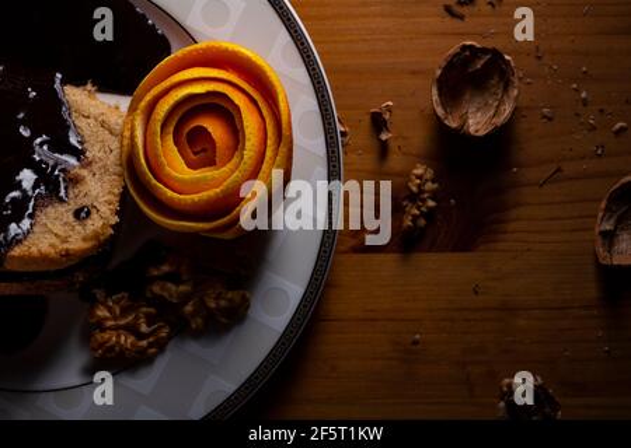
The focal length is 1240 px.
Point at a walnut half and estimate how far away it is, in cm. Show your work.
Pixel: (126, 329)
Edge pixels: (89, 318), (168, 339)
Span in pixels = sqrt((168 - 89)^2 + (339 - 318)^2) = 82 px
Physical span: about 3.1 cm
Depth = focal length * physical span / span in pixels = 1240 * 3.1 / 82 = 46.9 cm
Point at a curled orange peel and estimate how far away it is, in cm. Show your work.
Pixel: (205, 137)
Edge pixels: (167, 227), (243, 48)
Span in pixels = sqrt((243 - 167)^2 + (227 - 48)^2) = 194 px
Physical span: about 7.0 cm
Depth = focal length * physical span / span in pixels = 1240 * 7.0 / 194 = 44.7 cm
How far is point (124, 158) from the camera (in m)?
0.45
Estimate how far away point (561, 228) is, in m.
0.49
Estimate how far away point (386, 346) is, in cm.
48.9
